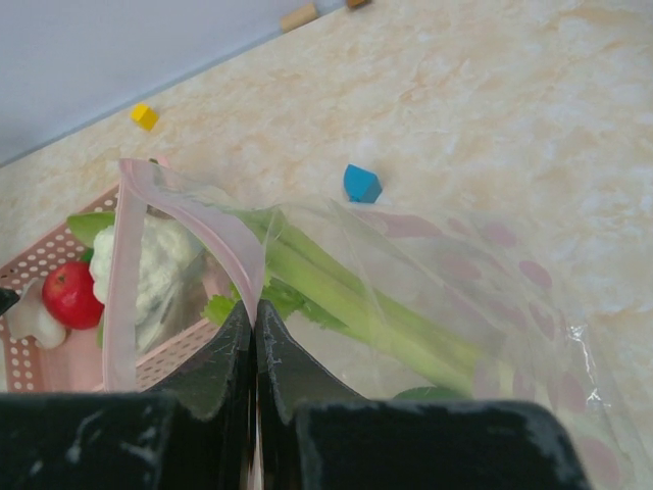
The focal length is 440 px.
<question>will need to grip the blue block @ (x=361, y=184), how wide is it
Say it as you would aloud.</question>
<answer>Thirty-seven millimetres.</answer>
<question>Depth to the blue block @ (x=361, y=184), please. Say it as you would aloud.</question>
<answer>Four hundred twenty millimetres.</answer>
